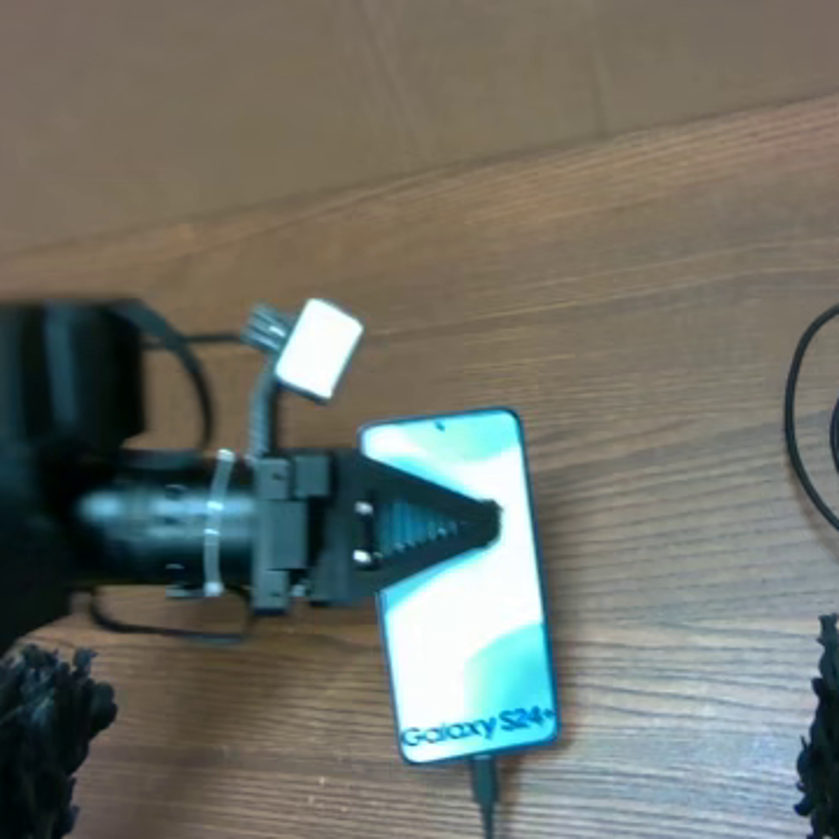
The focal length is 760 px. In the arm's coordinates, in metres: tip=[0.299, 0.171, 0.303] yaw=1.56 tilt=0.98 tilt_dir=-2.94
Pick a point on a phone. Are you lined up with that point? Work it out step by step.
Phone: at (467, 639)
Where the gripper would land if lowered straight down: (655, 805)
Offset right in the picture ≈ -0.072 m
Offset up in the picture ≈ 0.066 m
Picture right, in the arm's axes = (cos(yaw), sin(yaw)) = (cos(1.56), sin(1.56)) = (0.011, 1.000)
Picture up, in the arm's axes = (-sin(yaw), cos(yaw)) = (-1.000, 0.011)
Move = offset right × picture right + offset up × picture up = -0.072 × (0.011, 1.000) + 0.066 × (-1.000, 0.011) = (-0.067, -0.071) m
New position = tip + move = (0.299, 0.171) + (-0.067, -0.071) = (0.232, 0.100) m
Length of the move = √((-0.067)² + (-0.071)²) = 0.098 m
Lined up (within 0.02 m)? 0.098 ≥ 0.02, so no
